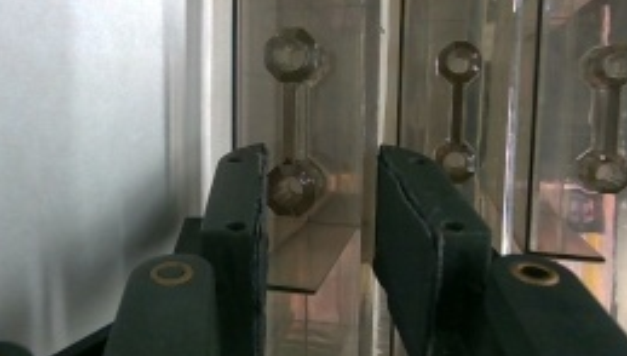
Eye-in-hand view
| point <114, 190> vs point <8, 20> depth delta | 2 centimeters |
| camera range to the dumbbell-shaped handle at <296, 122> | 10 centimeters |
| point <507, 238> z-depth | 13 centimeters |
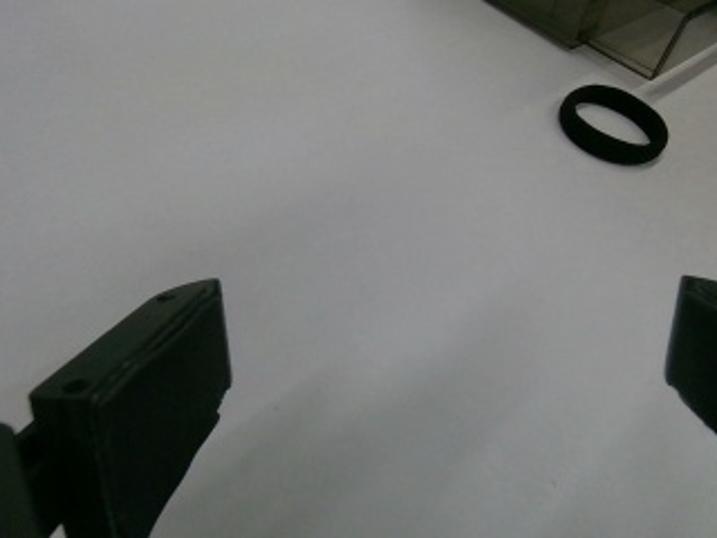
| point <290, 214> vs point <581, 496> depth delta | 5 centimeters |
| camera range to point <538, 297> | 15 centimeters |
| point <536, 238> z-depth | 17 centimeters |
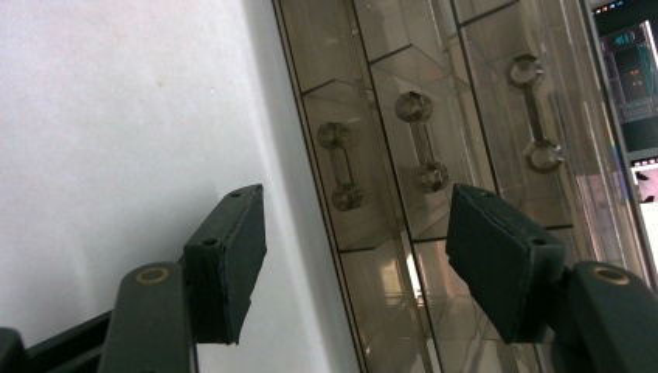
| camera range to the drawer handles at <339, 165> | 14 centimeters |
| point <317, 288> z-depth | 14 centimeters |
